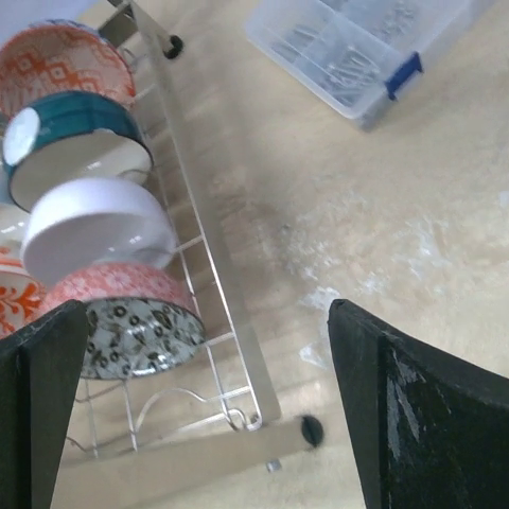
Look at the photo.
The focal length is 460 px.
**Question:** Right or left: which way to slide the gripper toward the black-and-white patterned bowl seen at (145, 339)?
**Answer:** Left

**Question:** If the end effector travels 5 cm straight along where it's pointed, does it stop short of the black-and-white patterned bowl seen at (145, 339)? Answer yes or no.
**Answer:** Yes

